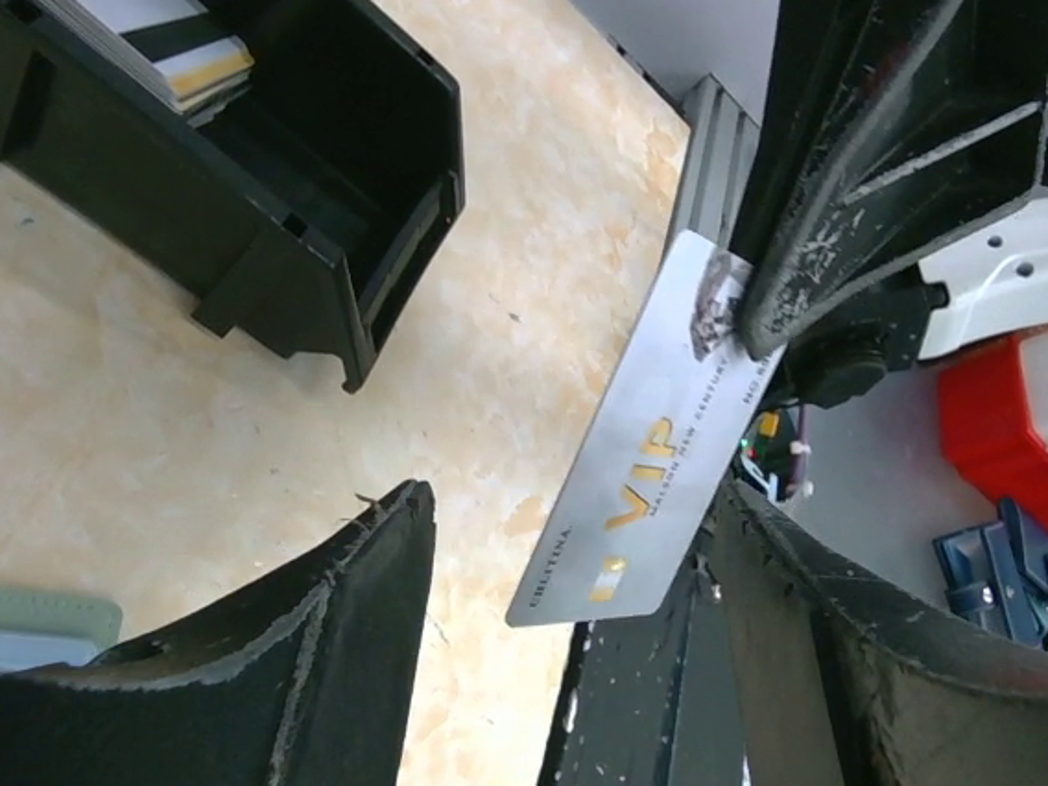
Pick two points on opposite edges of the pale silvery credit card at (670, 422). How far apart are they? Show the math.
True span ≈ 8.3 cm
Edges: (582, 620), (743, 260)
Span in pixels = √((743 − 582)² + (620 − 260)²) = 394 px
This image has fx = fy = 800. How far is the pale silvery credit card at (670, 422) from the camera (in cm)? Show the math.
Depth = focal length × true span ÷ span in pixels = 800 × 8.3 ÷ 394 = 16.9 cm
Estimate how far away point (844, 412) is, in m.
0.621
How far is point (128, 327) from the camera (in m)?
0.284
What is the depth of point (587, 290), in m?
0.470
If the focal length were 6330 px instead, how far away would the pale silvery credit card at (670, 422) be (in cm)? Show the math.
Depth = focal length × true span ÷ span in pixels = 6330 × 8.3 ÷ 394 = 133.3 cm
